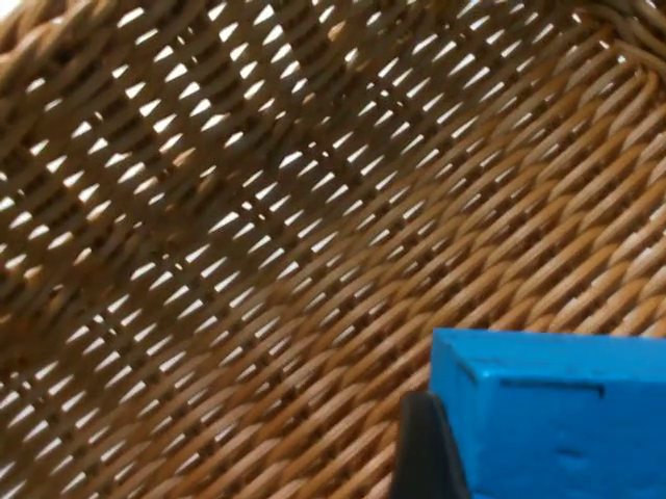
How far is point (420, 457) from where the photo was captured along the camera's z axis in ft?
0.30

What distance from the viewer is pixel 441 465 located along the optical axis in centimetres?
8.9

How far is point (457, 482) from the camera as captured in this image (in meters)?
0.09

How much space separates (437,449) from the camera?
0.307ft
